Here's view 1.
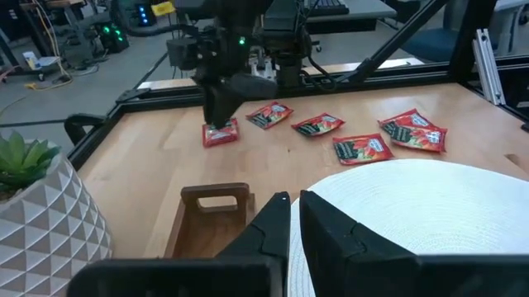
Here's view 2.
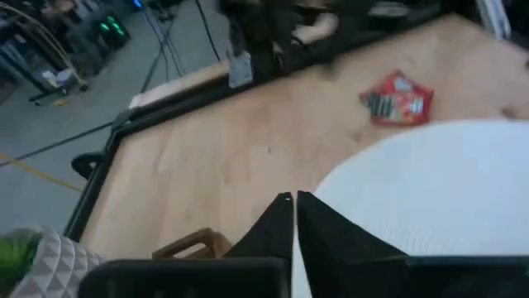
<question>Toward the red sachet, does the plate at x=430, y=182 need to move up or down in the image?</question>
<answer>up</answer>
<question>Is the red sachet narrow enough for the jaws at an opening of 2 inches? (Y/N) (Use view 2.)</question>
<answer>N</answer>
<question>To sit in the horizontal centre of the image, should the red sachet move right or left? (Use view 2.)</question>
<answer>left</answer>
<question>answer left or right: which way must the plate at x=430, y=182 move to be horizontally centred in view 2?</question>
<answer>left</answer>
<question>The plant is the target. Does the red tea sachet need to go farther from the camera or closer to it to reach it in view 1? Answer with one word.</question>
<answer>closer</answer>
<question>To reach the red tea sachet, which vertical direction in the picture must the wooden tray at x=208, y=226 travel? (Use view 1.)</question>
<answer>up</answer>
